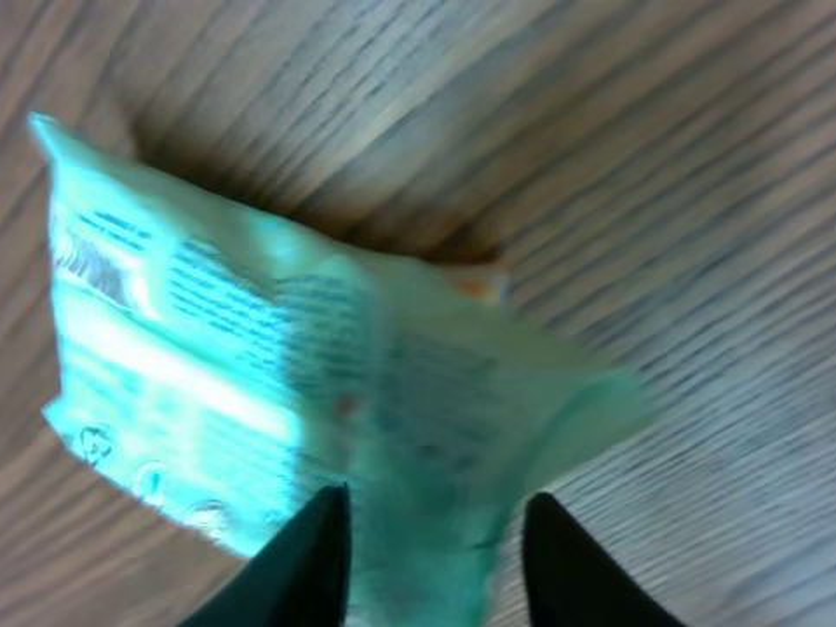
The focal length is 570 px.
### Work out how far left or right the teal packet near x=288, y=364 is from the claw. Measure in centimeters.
left: 2.9 cm

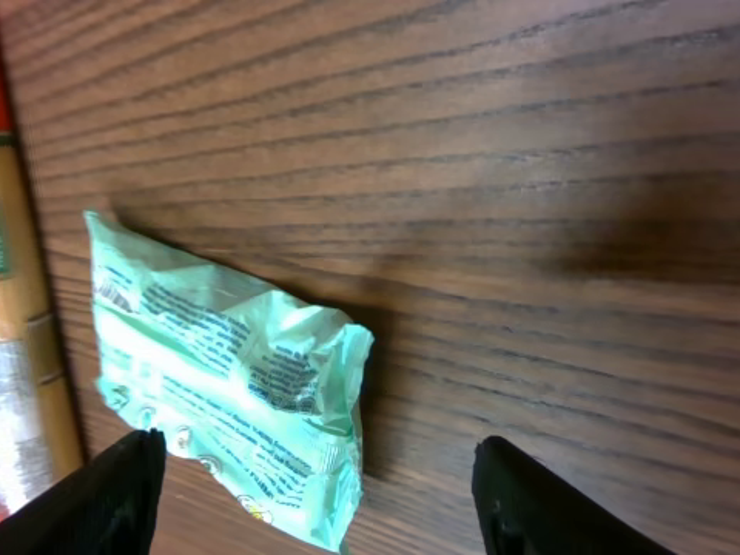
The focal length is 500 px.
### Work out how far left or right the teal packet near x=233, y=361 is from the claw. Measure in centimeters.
left: 2.5 cm

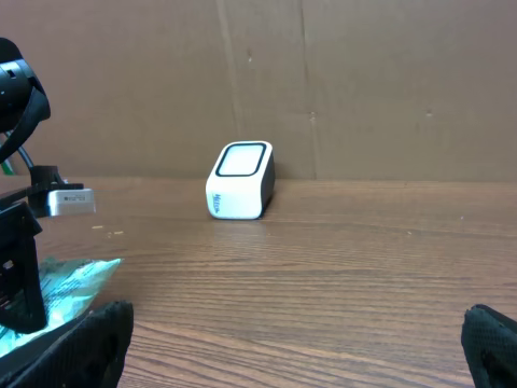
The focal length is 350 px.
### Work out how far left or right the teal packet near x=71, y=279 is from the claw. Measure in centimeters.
left: 20.7 cm

